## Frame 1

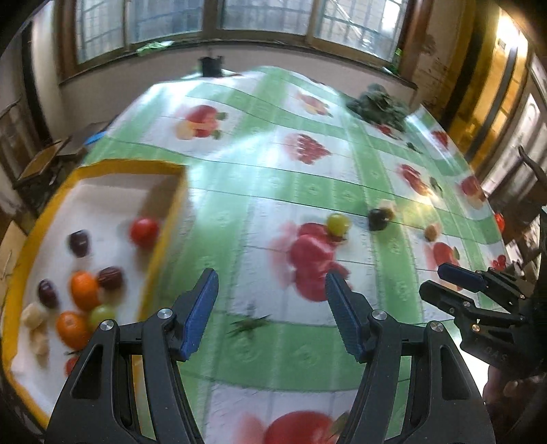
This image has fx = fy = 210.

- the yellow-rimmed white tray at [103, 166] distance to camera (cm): 19.4
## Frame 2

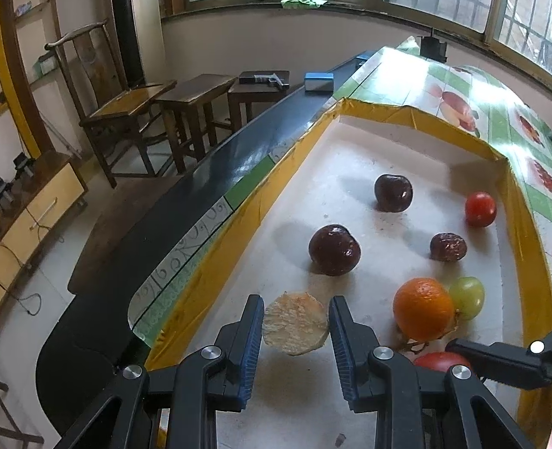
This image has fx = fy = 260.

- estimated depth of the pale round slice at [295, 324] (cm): 11.3
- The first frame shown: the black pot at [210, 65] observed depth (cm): 38.4
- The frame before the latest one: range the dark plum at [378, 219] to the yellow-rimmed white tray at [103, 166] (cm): 34.4
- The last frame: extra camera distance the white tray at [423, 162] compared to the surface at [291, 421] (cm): 12.6
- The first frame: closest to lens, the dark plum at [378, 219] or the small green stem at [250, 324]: small green stem
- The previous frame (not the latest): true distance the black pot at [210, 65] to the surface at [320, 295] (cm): 52.3
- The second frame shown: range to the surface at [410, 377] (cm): 6.1
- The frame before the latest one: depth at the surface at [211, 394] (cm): 11.6
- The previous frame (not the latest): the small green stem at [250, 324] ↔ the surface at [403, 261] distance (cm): 18.8
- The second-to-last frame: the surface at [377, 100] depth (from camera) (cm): 43.5
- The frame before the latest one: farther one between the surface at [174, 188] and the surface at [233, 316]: surface at [174, 188]
